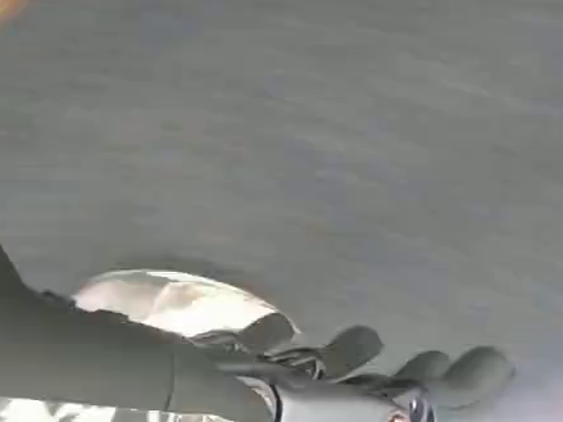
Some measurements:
sensor-to-point at (12,208) distance (inches): 27
distance from camera to the point at (45,278) (inches): 29
the point at (58,249) distance from lens (inches): 28
camera range to the point at (36,248) (inches): 28
depth of the point at (449,340) (inches): 30
